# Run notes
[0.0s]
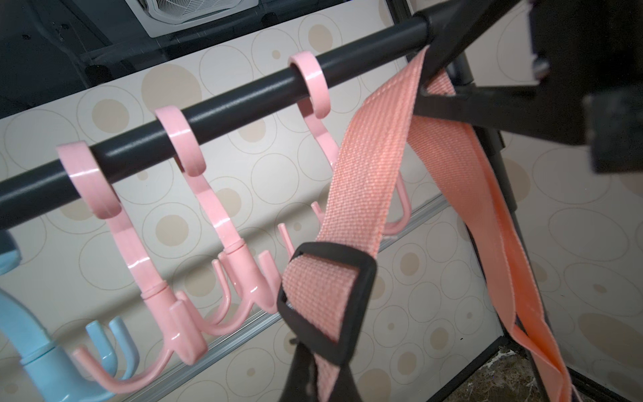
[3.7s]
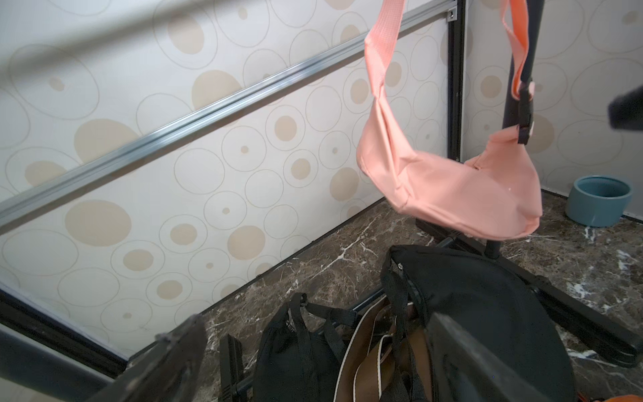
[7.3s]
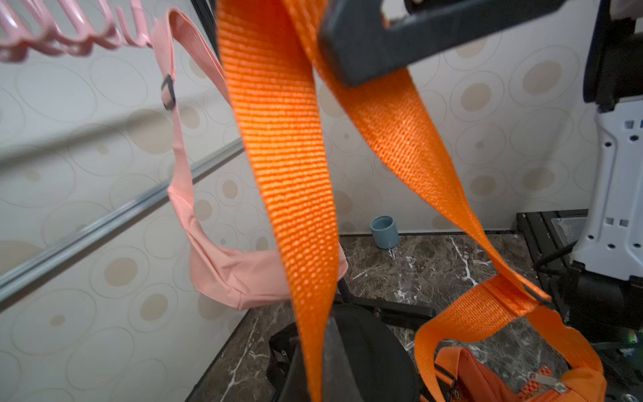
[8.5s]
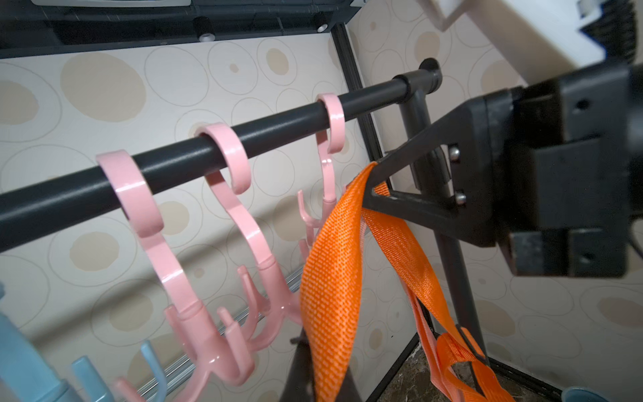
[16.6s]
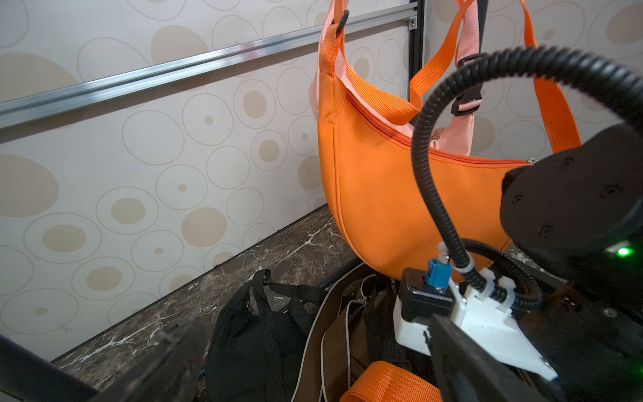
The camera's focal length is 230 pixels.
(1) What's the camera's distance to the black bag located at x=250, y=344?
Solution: ~369 mm.
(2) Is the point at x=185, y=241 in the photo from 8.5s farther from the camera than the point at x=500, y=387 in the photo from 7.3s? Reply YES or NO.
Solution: YES.
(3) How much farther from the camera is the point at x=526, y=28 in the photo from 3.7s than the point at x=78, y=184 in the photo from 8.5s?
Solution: 137 mm.
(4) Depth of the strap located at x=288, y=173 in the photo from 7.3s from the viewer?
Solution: ~65 mm.
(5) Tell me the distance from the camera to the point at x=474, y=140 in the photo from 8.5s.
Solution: ~102 mm.
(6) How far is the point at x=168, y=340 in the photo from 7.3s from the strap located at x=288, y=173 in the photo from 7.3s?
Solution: ~696 mm.
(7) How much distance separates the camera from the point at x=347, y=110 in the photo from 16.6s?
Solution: ~225 mm.
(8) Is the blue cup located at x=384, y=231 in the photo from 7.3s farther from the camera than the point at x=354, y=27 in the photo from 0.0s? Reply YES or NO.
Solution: YES.
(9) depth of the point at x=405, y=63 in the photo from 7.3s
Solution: ~62 mm.
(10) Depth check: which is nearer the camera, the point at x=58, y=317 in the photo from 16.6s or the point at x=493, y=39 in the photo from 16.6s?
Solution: The point at x=58, y=317 in the photo from 16.6s.
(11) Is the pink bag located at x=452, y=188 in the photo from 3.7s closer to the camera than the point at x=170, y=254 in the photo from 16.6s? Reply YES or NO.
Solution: YES.
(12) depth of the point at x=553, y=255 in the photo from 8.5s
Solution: ~82 mm.
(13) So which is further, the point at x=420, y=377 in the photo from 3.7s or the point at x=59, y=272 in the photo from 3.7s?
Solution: The point at x=59, y=272 in the photo from 3.7s.
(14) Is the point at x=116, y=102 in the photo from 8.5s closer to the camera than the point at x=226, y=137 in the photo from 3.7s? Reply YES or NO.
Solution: YES.
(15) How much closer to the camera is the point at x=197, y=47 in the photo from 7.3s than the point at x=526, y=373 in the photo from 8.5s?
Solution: 330 mm.
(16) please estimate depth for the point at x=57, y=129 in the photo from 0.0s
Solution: ~386 mm.
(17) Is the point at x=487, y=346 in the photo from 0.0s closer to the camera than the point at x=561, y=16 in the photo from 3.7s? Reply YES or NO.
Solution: NO.
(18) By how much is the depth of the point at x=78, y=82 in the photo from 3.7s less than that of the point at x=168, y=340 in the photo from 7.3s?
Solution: 177 mm.
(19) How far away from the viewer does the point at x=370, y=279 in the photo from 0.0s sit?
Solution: ~65 mm.
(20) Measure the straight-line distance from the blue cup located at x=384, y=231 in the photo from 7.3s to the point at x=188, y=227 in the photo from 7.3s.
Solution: ~533 mm.
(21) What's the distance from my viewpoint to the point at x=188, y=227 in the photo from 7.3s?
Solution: ~252 mm.
